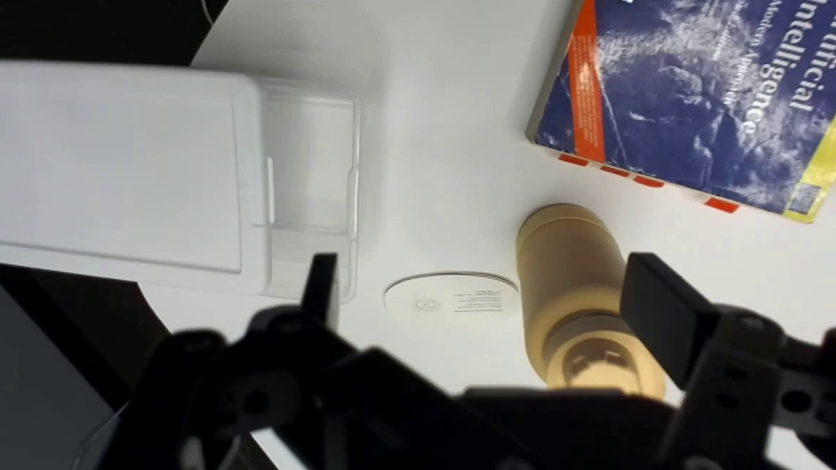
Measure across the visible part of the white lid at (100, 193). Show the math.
True size ≈ 19.9 cm
Edges: (97, 275), (107, 65)
Size in the image = √((107 - 97)² + (275 - 65)²) = 210 px
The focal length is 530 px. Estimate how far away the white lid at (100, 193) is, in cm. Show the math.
Distance from the camera = focal length · true size / size in the image = 530 · 19.9 / 210 = 50.2 cm
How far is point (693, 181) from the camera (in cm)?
48.6
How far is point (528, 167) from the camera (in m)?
0.545
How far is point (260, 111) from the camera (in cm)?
43.7
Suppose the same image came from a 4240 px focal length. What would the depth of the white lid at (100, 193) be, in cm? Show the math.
Distance from the camera = focal length · true size / size in the image = 4240 · 19.9 / 210 = 401.8 cm
